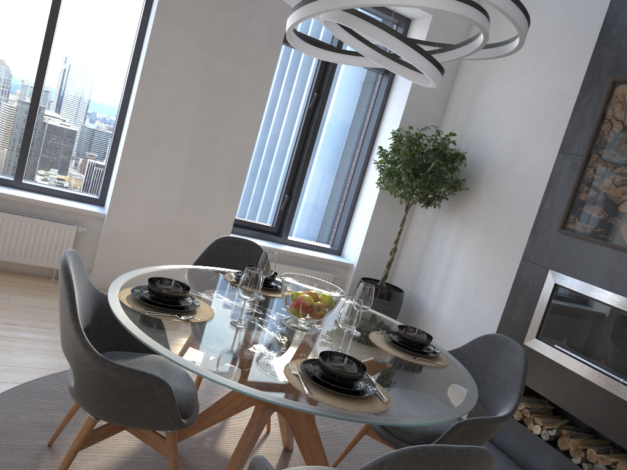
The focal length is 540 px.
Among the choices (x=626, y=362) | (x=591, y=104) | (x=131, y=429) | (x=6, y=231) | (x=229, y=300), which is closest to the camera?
(x=131, y=429)

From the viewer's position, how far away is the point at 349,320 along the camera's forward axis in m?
1.97

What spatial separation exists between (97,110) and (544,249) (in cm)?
355

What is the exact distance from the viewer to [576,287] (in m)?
3.24

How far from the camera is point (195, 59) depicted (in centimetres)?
418

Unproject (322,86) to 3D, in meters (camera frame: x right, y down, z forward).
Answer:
(0.09, -1.38, 5.06)

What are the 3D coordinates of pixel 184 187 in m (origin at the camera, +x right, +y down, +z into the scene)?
(-1.04, -0.38, 4.38)

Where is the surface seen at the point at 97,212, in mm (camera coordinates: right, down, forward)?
(-1674, -173, 4211)

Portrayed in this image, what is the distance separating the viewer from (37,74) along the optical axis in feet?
13.4

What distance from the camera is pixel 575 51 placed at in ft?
13.1

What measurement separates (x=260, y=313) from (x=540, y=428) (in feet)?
6.78

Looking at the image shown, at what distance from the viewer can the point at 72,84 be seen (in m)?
4.29

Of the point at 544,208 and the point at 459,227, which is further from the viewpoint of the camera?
the point at 459,227

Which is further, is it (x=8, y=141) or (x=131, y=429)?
(x=8, y=141)

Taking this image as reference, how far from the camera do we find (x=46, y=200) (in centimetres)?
410

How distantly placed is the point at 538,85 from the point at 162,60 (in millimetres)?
2902

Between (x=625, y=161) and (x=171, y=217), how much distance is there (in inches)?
127

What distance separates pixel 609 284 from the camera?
307cm

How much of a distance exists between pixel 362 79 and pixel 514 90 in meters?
1.47

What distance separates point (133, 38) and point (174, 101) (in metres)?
0.71

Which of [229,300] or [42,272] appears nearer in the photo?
[229,300]

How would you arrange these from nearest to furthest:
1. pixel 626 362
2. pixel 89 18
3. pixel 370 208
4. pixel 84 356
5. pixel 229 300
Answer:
1. pixel 84 356
2. pixel 229 300
3. pixel 626 362
4. pixel 89 18
5. pixel 370 208

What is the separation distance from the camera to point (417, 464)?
4.06 ft
